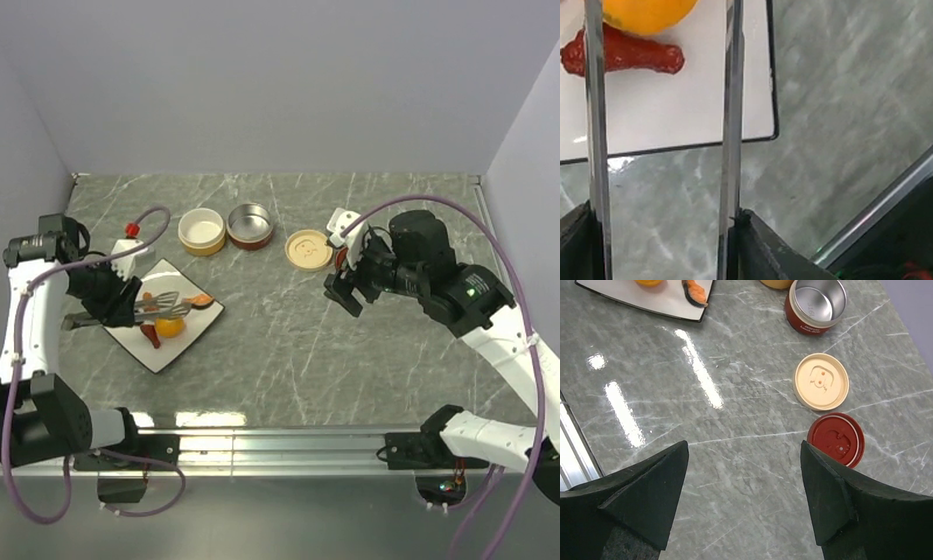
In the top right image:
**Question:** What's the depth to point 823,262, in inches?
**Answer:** 14.3 in

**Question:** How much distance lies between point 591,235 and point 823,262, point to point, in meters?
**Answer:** 0.258 m

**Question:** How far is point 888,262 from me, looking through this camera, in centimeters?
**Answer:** 36.3 cm

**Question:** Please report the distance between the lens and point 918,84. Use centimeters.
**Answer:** 33.3 cm

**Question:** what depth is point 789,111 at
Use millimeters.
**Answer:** 317 mm

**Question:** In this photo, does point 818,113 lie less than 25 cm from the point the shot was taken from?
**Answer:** No

